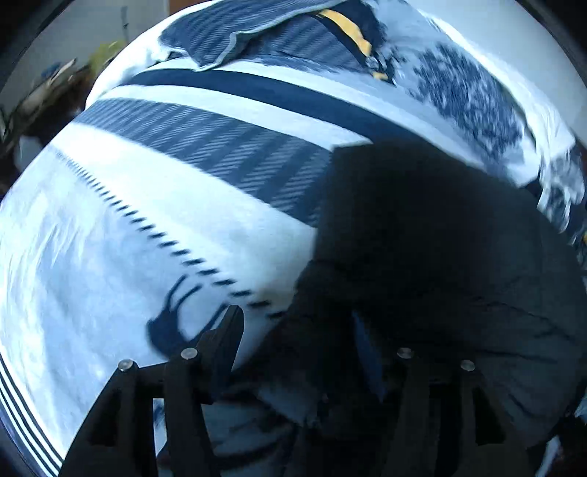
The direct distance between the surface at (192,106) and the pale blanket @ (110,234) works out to 20.8 centimeters.
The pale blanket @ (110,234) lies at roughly 12.9 centimeters from the camera.
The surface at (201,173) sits 16.9 centimeters from the camera.
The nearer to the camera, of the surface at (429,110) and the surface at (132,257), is the surface at (132,257).
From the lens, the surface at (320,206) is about 16.9 centimeters away.
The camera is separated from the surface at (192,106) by 23.1 centimeters.
